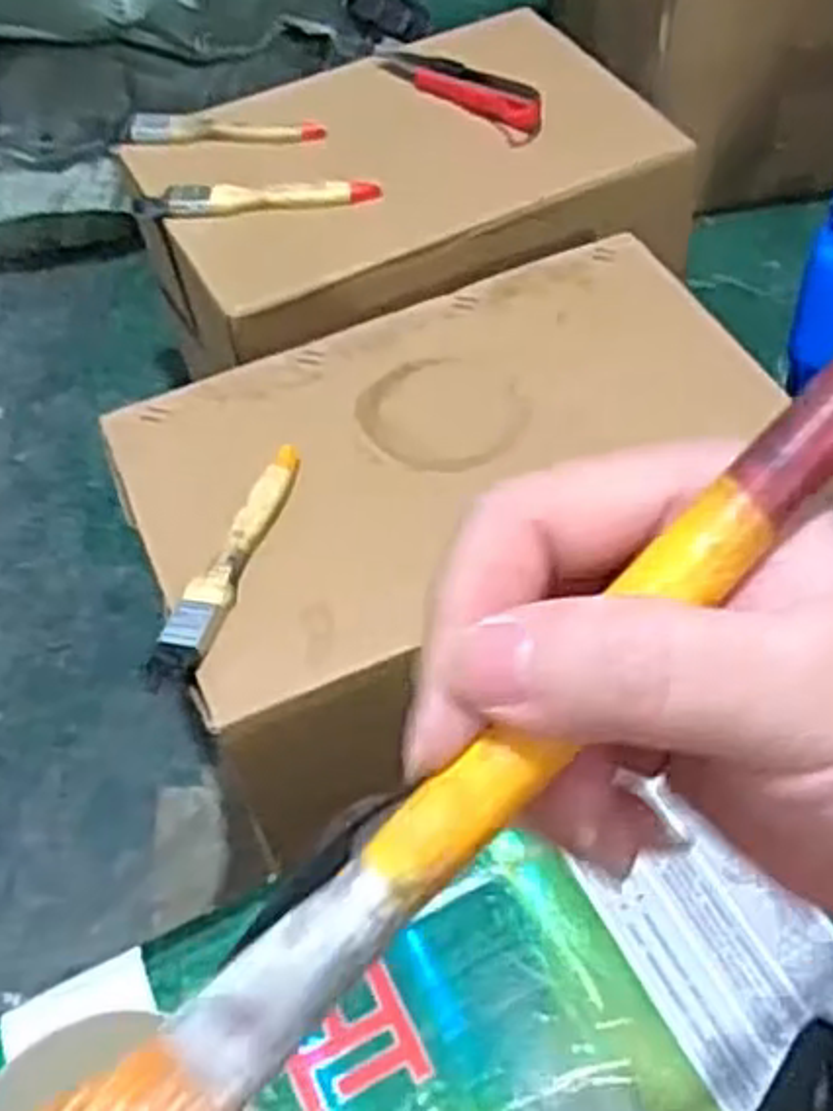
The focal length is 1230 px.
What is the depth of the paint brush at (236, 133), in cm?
89.7
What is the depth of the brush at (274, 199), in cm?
84.2
